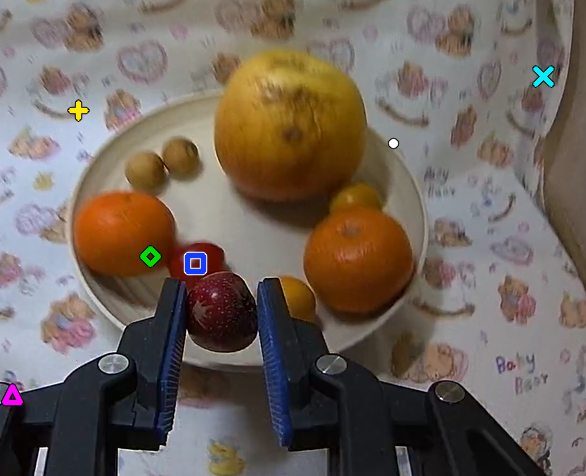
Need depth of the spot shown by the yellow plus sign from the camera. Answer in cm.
25.1

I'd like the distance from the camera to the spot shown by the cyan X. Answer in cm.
25.5

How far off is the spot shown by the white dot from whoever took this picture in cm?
27.1

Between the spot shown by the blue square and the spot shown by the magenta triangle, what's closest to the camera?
spot shown by the magenta triangle

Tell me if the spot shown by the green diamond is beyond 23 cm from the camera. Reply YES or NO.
NO

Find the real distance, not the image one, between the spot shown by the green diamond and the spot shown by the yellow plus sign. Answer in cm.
16.6

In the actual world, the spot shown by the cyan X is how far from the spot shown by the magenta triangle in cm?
36.7

